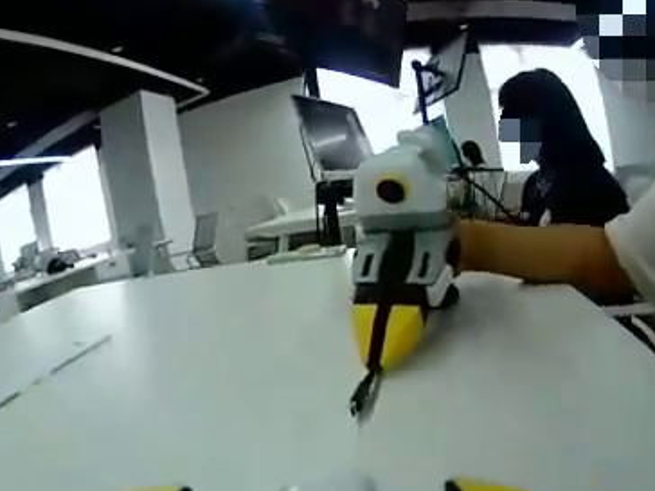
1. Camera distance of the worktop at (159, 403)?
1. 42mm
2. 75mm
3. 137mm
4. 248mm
4.
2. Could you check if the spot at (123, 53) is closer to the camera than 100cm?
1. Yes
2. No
2.
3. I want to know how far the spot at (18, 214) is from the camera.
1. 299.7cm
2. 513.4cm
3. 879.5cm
2.
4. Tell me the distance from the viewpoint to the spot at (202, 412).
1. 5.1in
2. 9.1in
2.
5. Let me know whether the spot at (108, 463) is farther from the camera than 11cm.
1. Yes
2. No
1.
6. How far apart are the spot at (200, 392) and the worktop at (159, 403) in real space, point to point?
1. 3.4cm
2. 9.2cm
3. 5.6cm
1.
